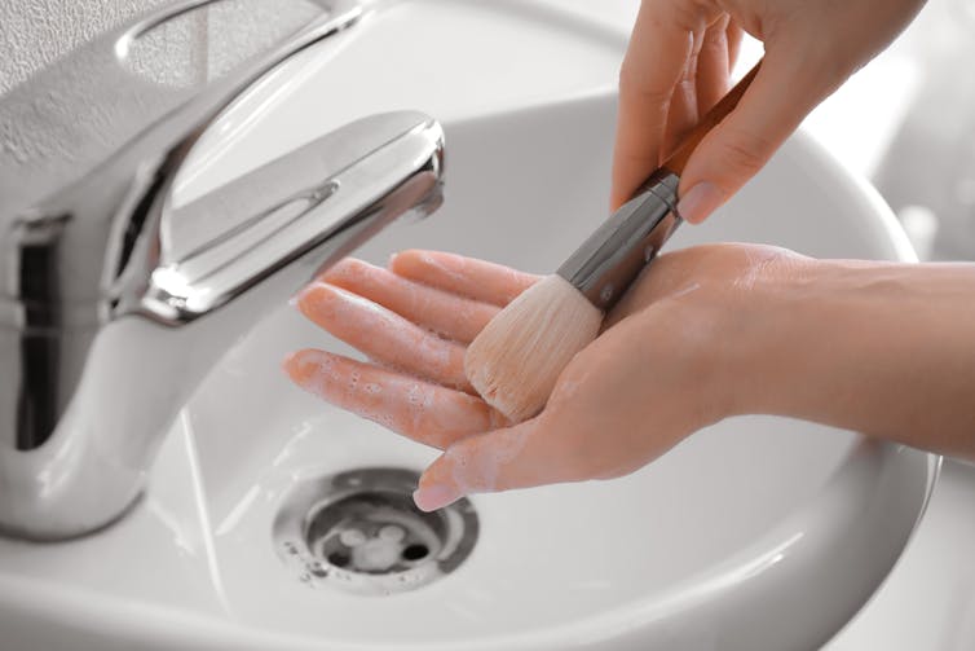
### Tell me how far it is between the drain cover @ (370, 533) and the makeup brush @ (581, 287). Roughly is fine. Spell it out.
twelve centimetres

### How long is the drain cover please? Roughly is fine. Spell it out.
seven centimetres

